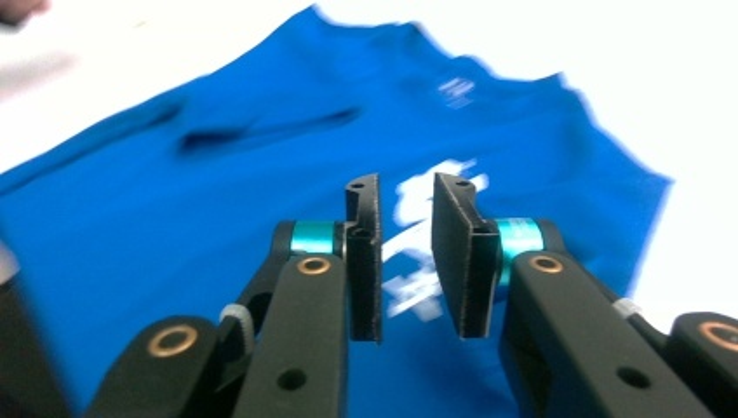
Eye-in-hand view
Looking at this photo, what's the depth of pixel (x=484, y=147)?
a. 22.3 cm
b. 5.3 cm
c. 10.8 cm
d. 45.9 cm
a
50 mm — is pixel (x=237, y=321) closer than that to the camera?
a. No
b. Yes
a
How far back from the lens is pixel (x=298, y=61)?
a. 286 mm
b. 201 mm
a
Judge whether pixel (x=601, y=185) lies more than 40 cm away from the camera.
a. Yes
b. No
b
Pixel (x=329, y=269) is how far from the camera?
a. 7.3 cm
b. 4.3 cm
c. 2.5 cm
a
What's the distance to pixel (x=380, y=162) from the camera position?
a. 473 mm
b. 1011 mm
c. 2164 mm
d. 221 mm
d
